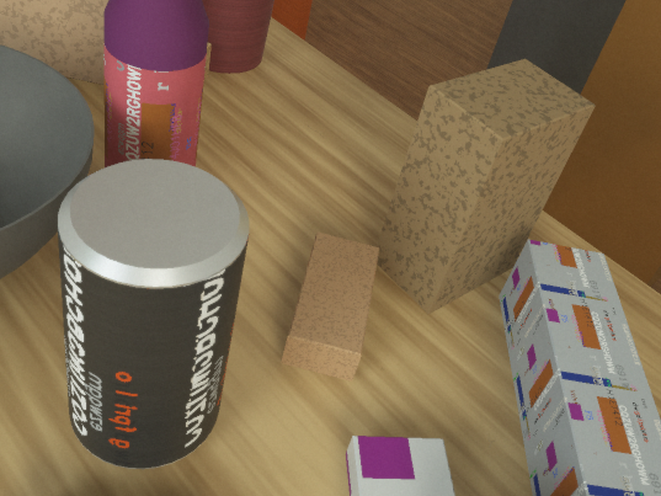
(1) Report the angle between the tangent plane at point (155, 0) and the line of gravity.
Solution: 22°.
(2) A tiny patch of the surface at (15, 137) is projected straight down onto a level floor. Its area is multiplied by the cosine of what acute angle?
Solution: 52°.
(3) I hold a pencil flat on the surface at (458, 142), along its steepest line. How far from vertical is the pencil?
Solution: 0°.
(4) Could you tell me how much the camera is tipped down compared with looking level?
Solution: 43°.
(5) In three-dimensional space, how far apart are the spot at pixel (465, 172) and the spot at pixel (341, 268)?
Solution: 8.8 cm.
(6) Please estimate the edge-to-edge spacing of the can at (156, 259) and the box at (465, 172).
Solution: 12.8 cm.
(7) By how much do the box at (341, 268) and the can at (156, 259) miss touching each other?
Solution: 3.6 cm.
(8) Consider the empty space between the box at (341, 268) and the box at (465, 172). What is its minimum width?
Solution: 0.8 cm.
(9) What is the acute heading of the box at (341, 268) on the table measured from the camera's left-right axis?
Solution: 80°.
